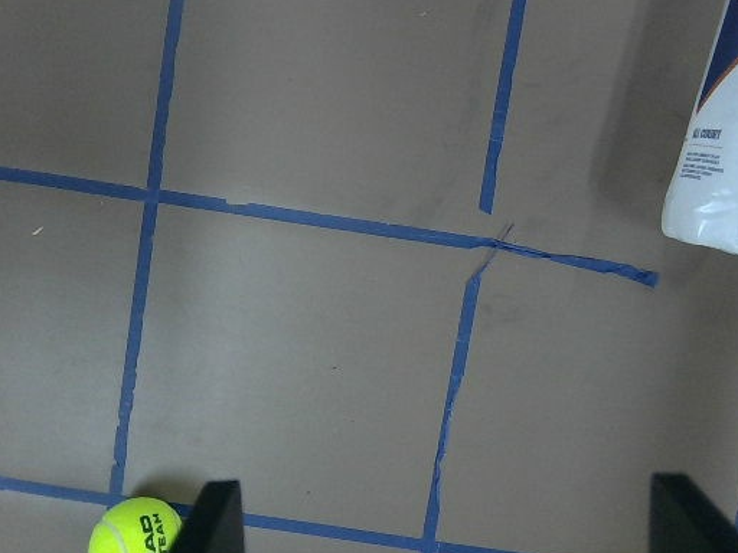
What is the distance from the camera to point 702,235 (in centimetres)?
42.8

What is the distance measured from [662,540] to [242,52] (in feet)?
1.417

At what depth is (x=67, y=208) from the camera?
499 millimetres

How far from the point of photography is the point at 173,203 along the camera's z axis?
0.497 m

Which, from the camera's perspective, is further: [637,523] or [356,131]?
[637,523]

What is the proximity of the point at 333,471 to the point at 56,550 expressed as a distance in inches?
8.88

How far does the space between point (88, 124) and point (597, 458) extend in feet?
1.497

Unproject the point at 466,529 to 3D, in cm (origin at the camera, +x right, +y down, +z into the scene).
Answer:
(7.6, 19.6, 52.5)

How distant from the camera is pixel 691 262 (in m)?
0.493

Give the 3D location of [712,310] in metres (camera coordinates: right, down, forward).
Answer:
(0.259, 0.026, 0.497)

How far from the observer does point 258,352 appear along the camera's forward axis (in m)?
0.510

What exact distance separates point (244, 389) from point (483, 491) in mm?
200

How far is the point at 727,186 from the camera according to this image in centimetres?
41.9

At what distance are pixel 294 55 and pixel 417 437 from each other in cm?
29.9

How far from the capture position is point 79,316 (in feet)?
1.673

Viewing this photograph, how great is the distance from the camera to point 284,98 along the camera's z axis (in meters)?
0.484

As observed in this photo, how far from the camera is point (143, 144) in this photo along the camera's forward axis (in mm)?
491

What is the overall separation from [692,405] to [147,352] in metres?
0.416

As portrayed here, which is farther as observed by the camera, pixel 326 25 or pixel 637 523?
pixel 637 523

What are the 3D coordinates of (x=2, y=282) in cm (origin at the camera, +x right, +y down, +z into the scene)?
(-27.4, 0.5, 50.8)

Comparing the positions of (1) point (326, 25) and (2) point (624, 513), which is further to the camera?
(2) point (624, 513)
